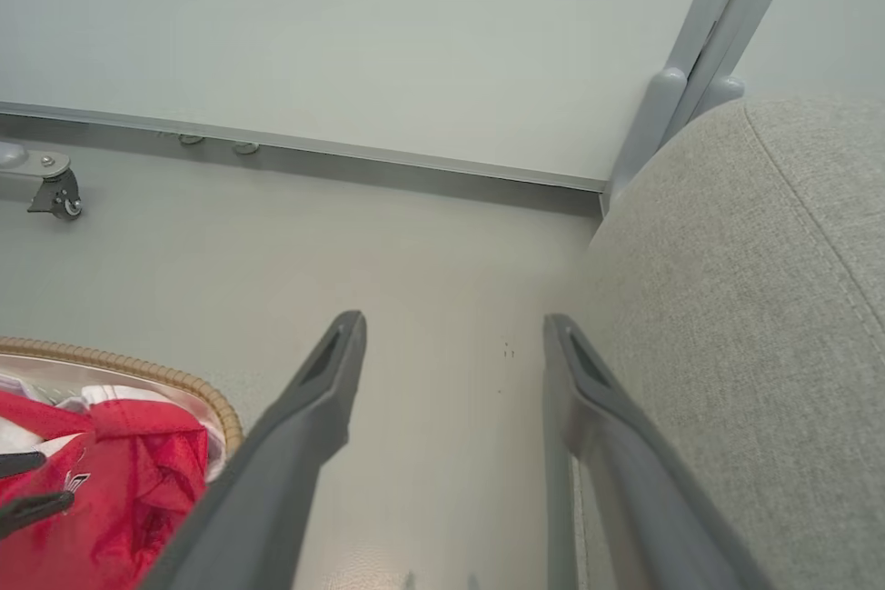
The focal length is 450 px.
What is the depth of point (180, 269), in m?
0.55
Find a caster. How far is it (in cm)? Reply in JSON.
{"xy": [56, 200], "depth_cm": 55.5}
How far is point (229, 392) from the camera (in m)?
0.46
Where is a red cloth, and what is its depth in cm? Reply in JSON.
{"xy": [68, 565], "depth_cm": 23.7}
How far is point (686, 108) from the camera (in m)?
0.52
